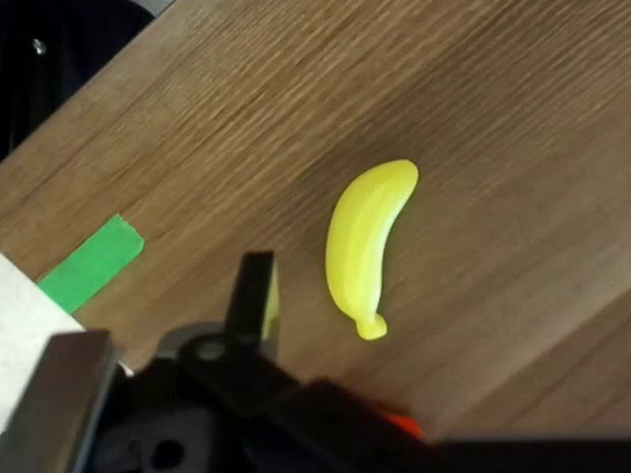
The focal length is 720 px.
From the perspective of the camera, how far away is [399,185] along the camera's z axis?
14.57 inches

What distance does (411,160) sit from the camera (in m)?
0.38

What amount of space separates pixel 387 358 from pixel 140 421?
317mm

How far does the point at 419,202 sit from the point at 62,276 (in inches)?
7.70

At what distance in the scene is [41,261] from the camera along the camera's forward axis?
0.39m

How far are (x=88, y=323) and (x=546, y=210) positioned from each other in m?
0.26

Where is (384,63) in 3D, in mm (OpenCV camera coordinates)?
(36, -88, 361)

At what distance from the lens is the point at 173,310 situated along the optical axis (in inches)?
15.82

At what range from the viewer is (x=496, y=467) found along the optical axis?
0.09 metres

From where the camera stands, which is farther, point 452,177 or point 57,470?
point 452,177

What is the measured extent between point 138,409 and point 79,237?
0.955 ft

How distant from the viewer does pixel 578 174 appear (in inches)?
15.10

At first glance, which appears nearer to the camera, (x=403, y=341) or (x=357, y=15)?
(x=357, y=15)

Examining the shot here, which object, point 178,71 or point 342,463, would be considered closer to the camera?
point 342,463

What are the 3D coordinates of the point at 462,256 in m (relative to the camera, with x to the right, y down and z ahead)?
(0.083, 0.011, 0.398)

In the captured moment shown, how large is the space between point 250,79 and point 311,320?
13.9 cm

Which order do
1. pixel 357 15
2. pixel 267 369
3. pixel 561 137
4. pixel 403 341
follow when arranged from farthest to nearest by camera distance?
pixel 403 341
pixel 561 137
pixel 357 15
pixel 267 369

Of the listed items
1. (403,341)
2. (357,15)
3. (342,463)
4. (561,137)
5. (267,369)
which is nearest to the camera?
(342,463)

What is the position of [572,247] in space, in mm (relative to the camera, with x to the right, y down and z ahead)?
(145, 6, 398)

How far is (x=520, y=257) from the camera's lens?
399 mm

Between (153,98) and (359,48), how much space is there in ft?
0.35

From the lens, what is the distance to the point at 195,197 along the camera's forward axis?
381mm

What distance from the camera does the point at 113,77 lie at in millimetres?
358
